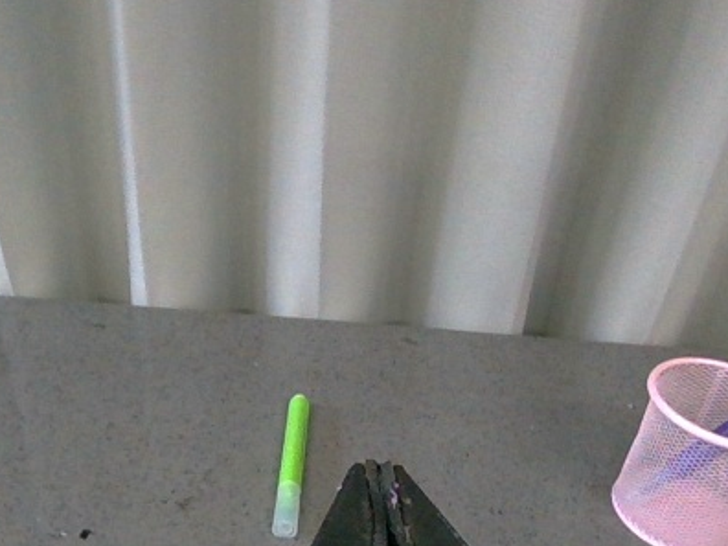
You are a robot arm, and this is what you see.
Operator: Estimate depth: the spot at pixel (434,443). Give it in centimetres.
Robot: 53.6 cm
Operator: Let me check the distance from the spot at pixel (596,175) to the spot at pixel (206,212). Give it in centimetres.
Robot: 34.1 cm
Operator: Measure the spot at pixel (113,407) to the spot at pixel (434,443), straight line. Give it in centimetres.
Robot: 24.4 cm
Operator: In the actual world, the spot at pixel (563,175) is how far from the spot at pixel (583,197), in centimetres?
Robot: 4.4 cm
